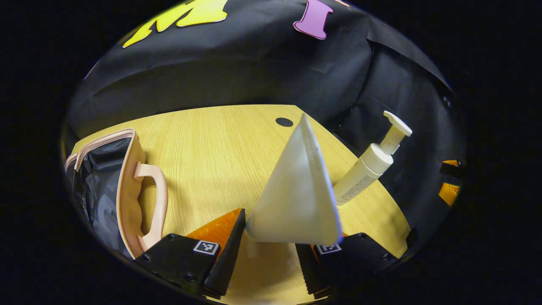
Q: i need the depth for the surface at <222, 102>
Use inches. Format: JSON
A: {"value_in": 15.6}
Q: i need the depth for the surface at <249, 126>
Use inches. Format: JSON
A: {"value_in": 13.4}
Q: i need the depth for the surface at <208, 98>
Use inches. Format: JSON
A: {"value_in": 14.2}
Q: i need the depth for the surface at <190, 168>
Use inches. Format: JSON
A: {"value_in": 8.2}
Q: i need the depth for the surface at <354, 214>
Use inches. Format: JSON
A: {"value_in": 7.9}
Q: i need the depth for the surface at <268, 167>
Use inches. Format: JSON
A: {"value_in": 9.9}
